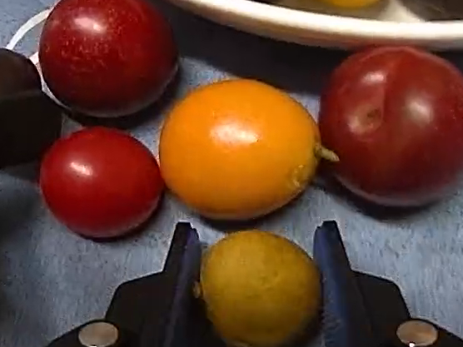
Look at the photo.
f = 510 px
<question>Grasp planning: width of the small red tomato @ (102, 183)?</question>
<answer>29 millimeters</answer>
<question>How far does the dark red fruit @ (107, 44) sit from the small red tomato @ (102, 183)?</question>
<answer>36 millimeters</answer>
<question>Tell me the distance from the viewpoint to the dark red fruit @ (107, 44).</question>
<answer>128 millimeters</answer>
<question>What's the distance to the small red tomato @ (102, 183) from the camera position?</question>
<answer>116 millimeters</answer>
